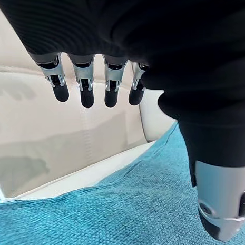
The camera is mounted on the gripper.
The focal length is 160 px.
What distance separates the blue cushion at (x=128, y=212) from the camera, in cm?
Around 10.7cm.
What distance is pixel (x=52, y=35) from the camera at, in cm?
That's 6.7cm.
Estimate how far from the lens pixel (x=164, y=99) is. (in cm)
6.1cm or so.
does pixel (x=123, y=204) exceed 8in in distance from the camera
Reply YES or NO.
NO
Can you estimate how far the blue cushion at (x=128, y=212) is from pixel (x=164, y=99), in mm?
85mm or so.
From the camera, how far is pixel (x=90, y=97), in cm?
I'd say 18.2cm.
